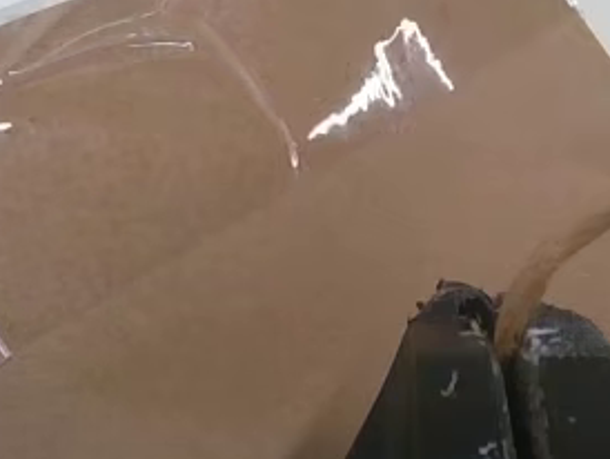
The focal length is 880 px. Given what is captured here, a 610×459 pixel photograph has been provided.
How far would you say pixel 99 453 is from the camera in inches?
4.41

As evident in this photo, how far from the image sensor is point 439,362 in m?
0.074

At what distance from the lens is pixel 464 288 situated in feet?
0.287

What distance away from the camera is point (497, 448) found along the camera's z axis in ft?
0.210

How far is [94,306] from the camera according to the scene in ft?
0.403
